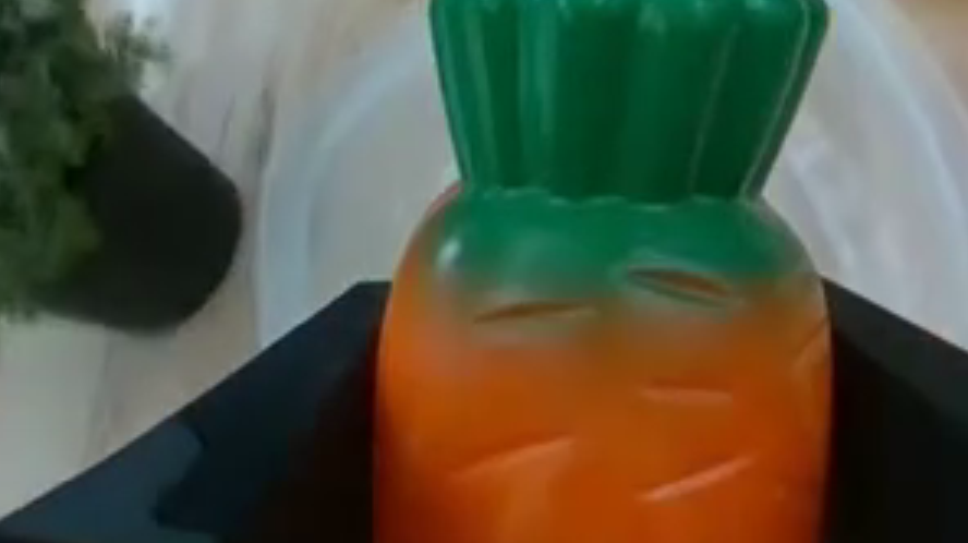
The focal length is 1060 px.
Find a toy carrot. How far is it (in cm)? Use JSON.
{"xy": [606, 390], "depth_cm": 7.8}
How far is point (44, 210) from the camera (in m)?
0.260
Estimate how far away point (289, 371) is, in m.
0.083
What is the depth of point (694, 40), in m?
0.079
